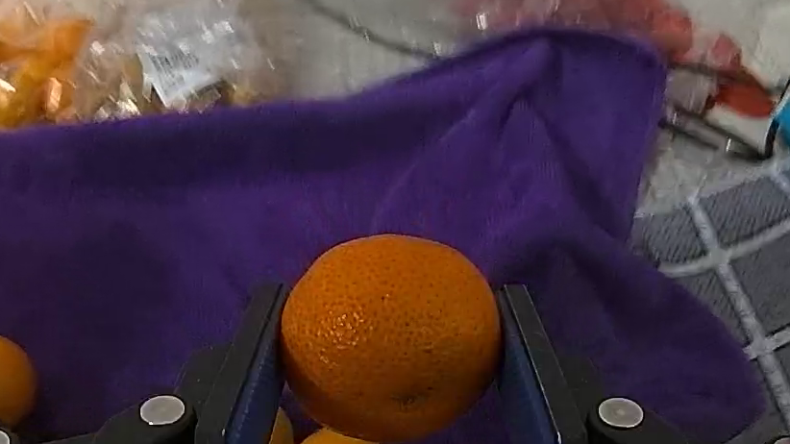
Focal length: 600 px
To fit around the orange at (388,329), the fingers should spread four centimetres.
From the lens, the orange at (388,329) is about nine centimetres away.
